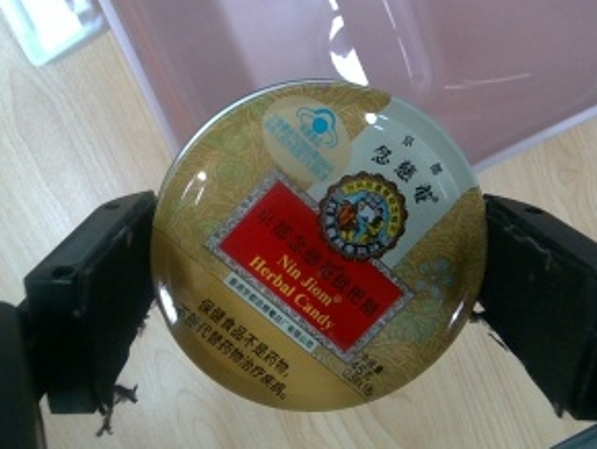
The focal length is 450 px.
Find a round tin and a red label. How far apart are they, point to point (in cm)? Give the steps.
Round tin: at (320, 235), depth ≈ 8.4 cm
Red label: at (338, 291), depth ≈ 8.6 cm
Gap in the image plane ≈ 1.1 cm
Depth gap = 8.6 - 8.4 = 0.2 cm
Distance = √(gap in the image plane² + depth gap²) = √(1.1² + 0.2²) = 1.1 cm
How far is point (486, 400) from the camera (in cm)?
31.1
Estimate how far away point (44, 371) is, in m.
0.069
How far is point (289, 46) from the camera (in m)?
0.247
